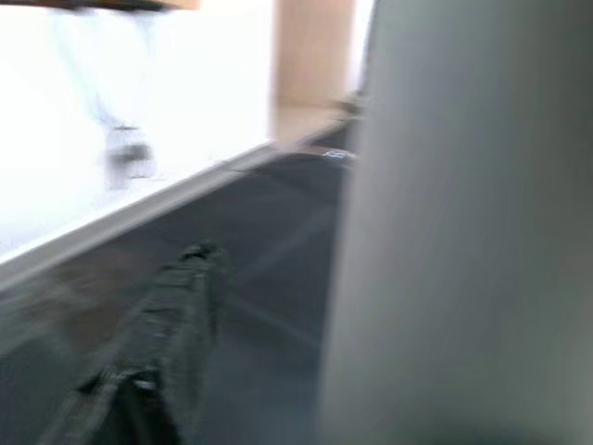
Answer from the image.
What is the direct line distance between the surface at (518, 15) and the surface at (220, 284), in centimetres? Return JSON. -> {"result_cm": 7.2}
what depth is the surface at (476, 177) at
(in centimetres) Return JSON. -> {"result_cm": 3.5}
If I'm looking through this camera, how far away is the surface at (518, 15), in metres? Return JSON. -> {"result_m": 0.030}
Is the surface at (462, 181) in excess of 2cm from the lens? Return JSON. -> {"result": true}
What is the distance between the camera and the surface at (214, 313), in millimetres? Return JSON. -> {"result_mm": 77}
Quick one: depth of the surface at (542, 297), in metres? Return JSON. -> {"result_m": 0.037}
